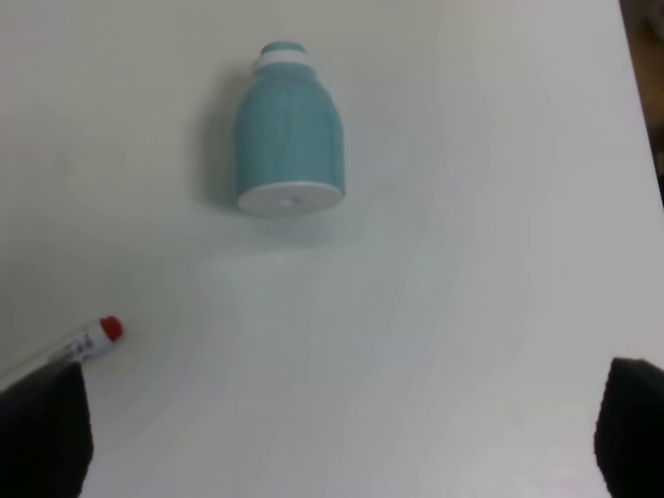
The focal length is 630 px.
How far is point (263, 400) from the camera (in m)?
0.373
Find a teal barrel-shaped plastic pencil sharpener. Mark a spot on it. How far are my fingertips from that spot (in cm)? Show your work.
Where the fingertips would meet: pixel (347, 407), depth ≈ 12.0 cm
Teal barrel-shaped plastic pencil sharpener: pixel (288, 129), depth ≈ 31.7 cm
Ahead = object depth - fingertip depth = 31.7 - 12.0 = 19.7 cm
Right of the fingertips ≈ -2.5 cm
Down from the fingertips ≈ -9.0 cm
Distance = √(ahead² + right² + down²) = √(19.7² + (-2.5)² + (-9.0)²) = 21.8 cm
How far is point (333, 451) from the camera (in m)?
0.371
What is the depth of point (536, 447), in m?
0.383
